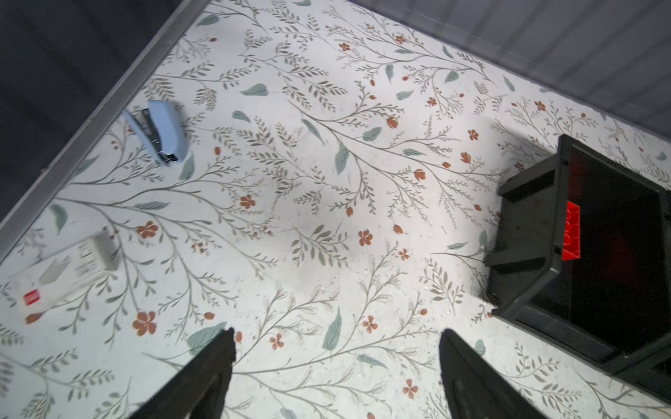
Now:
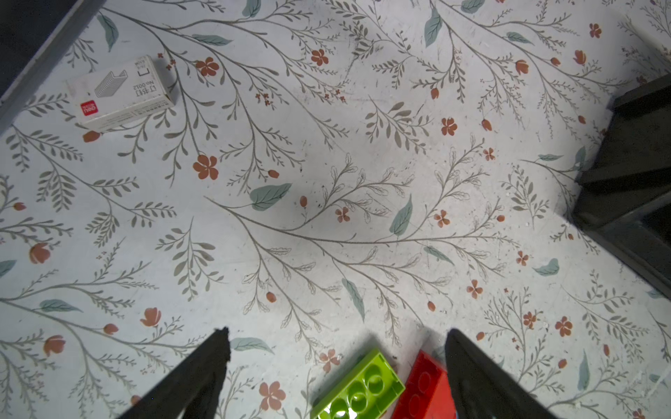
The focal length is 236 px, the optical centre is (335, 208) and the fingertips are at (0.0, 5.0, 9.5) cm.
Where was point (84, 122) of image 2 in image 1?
[26, 310]
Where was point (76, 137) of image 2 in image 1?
[19, 321]
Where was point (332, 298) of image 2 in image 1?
out of view
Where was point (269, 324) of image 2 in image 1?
out of view
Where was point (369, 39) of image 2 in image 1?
[289, 178]
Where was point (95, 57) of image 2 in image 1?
[44, 241]
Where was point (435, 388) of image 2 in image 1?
out of view
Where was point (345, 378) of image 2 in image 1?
out of view
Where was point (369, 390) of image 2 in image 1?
out of view
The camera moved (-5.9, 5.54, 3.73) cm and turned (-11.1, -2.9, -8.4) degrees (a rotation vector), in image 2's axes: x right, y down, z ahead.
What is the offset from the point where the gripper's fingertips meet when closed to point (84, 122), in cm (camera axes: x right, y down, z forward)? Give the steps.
Same point in image 1: (26, 310)
Lens distortion: small, but non-square pixels can throw off triangulation
Estimated depth: about 15.4 cm
Right of the camera: about -16.4 cm
Down from the camera: about -5.3 cm
Offset = (right, down, depth) - fingertips = (-16.4, -5.3, 15.4) - (0.0, 5.0, 9.5) = (-16.4, -10.3, 5.9) cm
If I closed now, would that point be between the fingertips? no
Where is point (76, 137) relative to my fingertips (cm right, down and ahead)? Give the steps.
Same point in image 1: (19, 321)
Lens distortion: small, but non-square pixels can throw off triangulation
Estimated depth: about 16.6 cm
Right of the camera: about -18.3 cm
Down from the camera: about -4.7 cm
Offset = (right, down, depth) - fingertips = (-18.3, -4.7, 16.6) - (0.0, 5.0, 9.5) = (-18.3, -9.7, 7.1) cm
If I closed now, would that point be between the fingertips? no
